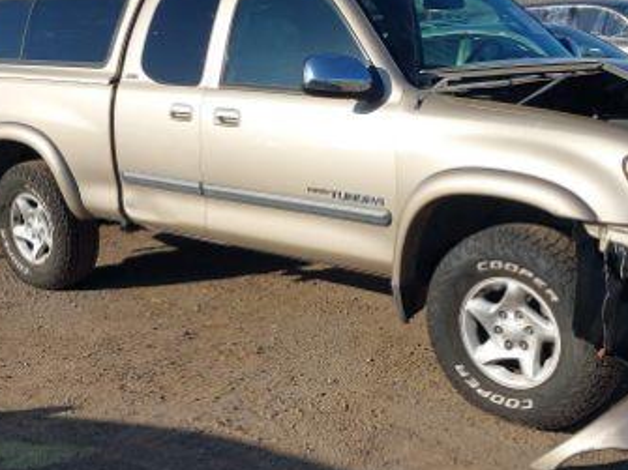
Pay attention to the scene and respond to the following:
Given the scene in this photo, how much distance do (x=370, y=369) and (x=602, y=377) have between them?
4.41 ft

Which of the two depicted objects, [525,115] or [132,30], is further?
[132,30]

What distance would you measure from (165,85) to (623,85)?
8.04 ft

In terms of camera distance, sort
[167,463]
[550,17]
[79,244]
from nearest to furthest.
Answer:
1. [167,463]
2. [79,244]
3. [550,17]

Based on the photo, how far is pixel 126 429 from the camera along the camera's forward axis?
14.0 feet

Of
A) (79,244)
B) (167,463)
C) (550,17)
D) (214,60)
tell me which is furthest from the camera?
(550,17)

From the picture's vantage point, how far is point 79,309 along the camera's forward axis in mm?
5948

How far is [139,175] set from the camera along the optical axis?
5559mm

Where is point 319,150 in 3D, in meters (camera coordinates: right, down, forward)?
(0.03, -0.41, 4.65)

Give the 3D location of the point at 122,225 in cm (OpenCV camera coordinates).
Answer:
(-117, -6, 588)

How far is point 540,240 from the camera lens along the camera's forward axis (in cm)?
393

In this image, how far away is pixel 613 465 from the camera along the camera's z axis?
12.5 feet

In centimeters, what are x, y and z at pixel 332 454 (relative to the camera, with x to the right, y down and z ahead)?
(8, 91, 399)

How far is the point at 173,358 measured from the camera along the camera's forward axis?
16.7 feet

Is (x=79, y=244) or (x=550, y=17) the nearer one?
(x=79, y=244)

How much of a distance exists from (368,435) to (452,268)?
0.81m

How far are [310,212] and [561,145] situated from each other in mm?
1421

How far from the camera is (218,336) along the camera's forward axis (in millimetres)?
5395

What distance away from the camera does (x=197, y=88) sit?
204 inches

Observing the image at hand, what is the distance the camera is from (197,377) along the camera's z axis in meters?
4.83

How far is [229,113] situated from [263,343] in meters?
1.27

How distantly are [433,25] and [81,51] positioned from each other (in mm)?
2245

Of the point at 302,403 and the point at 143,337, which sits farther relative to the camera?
the point at 143,337
